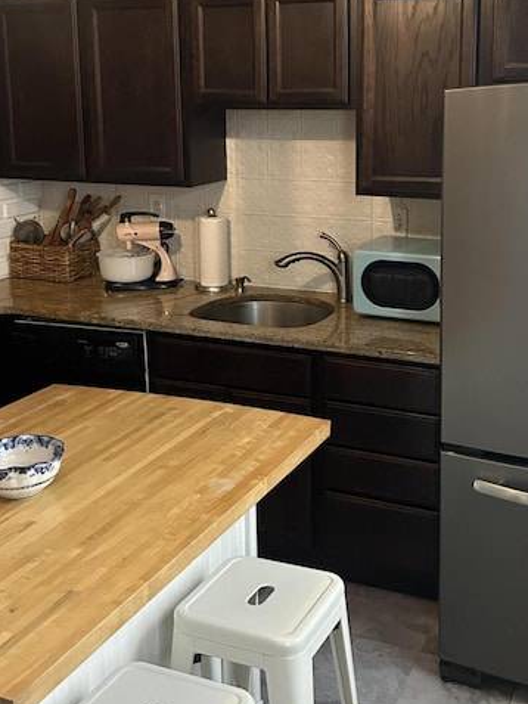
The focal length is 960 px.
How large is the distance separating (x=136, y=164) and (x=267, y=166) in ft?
1.73

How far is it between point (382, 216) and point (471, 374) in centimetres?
112

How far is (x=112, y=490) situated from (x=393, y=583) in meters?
1.67

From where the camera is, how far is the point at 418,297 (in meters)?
3.34

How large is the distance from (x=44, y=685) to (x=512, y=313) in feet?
5.34

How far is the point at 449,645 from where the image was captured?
2.93 metres

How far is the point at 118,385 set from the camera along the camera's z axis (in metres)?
3.65

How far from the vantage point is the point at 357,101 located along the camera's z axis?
3.29 metres

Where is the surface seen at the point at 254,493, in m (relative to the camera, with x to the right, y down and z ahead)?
(-0.02, 0.29, 2.02)

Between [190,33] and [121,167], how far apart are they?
0.62 metres

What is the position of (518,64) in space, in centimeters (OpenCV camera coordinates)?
(83, -93, 300)

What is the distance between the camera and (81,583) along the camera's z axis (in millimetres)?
1667

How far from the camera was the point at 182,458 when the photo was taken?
2175mm

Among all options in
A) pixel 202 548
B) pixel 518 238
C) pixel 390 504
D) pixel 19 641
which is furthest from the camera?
pixel 390 504

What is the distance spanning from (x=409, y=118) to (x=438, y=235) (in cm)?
55

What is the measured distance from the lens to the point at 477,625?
2873mm

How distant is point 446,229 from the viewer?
2.67 metres

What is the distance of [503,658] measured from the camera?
9.36 ft

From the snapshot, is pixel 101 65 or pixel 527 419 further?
pixel 101 65

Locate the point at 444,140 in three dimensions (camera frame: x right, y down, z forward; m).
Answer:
(0.50, -0.59, 2.61)

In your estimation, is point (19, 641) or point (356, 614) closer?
point (19, 641)

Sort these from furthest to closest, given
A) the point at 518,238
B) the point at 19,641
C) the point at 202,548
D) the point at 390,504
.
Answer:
the point at 390,504, the point at 518,238, the point at 202,548, the point at 19,641

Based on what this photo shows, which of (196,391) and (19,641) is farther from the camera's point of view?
(196,391)
